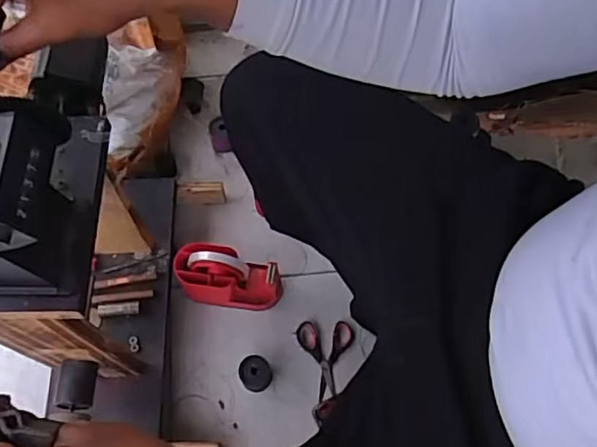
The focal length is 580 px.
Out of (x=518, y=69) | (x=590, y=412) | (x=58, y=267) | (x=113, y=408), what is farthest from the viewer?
(x=113, y=408)

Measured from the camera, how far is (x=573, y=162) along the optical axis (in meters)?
1.00

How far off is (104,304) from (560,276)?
0.61m

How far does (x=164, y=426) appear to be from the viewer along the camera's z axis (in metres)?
0.81

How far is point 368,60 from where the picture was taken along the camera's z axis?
1.544 feet

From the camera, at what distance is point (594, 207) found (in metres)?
0.43

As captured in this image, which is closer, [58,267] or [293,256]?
[58,267]

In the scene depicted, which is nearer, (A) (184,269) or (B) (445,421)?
(B) (445,421)

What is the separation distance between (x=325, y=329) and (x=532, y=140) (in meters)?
0.50

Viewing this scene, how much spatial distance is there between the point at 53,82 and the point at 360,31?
1.013ft

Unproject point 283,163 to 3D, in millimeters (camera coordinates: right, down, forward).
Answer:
(-16, -65, 635)

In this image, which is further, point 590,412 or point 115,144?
point 115,144

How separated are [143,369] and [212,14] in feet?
1.72

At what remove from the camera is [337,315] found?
2.896 ft

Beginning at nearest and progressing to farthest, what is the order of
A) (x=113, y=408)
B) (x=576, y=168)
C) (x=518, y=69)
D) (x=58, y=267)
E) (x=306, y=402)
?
(x=518, y=69) < (x=58, y=267) < (x=113, y=408) < (x=306, y=402) < (x=576, y=168)

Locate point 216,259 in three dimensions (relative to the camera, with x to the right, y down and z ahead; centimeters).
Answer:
(-11.6, 5.1, 81.9)

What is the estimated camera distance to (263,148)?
2.147 ft

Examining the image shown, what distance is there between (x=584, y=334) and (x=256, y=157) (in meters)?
0.40

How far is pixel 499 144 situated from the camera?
1.02m

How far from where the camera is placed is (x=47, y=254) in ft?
1.58

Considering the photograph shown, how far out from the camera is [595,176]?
97.9 cm

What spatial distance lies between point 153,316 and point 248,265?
0.16 m

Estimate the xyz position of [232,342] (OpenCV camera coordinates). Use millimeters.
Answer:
(-98, 176, 865)
